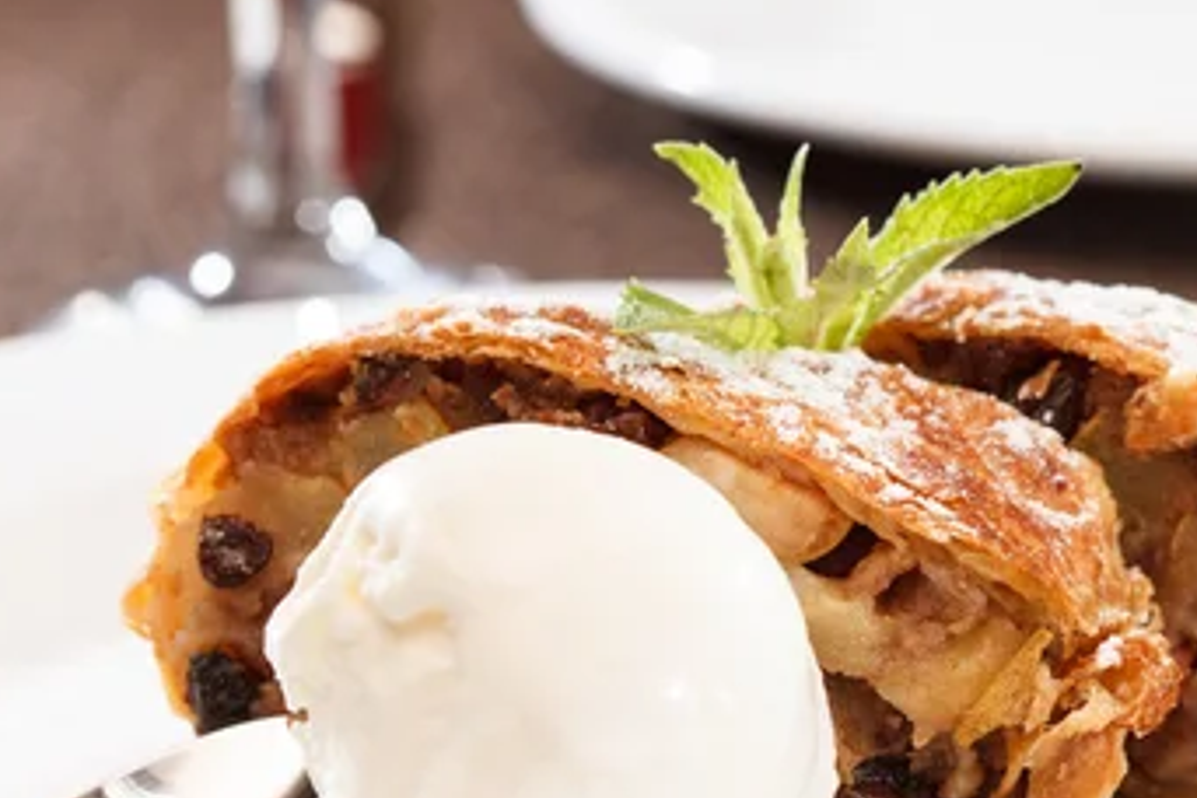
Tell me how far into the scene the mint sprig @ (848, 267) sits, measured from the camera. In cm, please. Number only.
45.0
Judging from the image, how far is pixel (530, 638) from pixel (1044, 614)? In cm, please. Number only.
5.6
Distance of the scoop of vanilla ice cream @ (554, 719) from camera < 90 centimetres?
Yes
